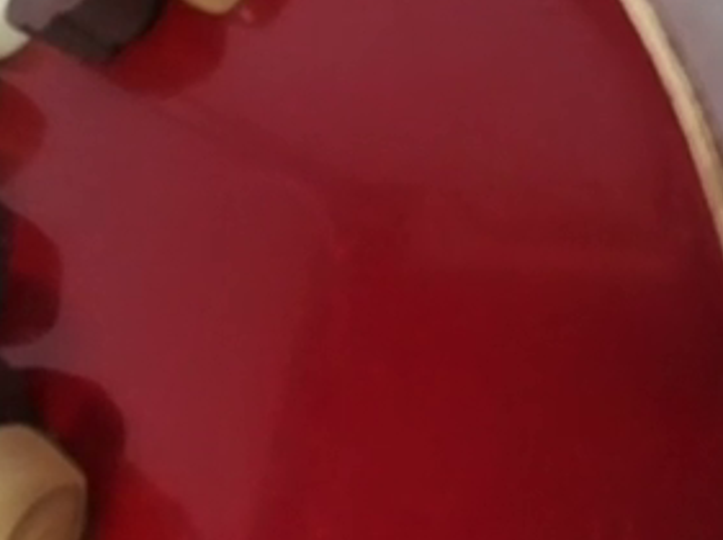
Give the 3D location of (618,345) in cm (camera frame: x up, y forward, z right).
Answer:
(-0.9, 15.0, 3.0)

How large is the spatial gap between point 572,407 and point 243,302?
5.9 centimetres

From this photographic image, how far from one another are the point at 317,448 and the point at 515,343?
33mm

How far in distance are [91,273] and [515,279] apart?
3.31 inches

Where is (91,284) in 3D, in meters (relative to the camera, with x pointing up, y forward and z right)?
(-0.002, 0.216, -0.045)

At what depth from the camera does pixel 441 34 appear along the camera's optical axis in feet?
0.60

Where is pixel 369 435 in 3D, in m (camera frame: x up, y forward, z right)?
(-0.022, 0.170, 0.001)

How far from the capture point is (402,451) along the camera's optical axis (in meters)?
0.17

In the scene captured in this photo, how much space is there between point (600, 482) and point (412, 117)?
0.199 ft

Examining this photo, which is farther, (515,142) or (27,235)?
(27,235)

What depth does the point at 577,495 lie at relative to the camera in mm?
149

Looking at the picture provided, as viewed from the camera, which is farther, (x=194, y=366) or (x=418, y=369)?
(x=194, y=366)

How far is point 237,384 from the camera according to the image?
0.19 meters

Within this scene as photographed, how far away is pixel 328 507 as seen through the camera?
0.17 meters

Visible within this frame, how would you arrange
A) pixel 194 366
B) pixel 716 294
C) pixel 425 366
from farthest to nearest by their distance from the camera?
1. pixel 194 366
2. pixel 425 366
3. pixel 716 294

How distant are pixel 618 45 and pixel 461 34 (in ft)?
0.09

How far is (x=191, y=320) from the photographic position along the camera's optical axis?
0.20m

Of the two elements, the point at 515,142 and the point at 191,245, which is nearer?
the point at 515,142

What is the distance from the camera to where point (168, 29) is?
22.4 centimetres

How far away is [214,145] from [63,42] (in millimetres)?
40

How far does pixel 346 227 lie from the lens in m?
0.18

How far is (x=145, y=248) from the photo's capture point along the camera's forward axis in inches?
8.29

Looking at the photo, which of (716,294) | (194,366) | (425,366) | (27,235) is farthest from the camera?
(27,235)
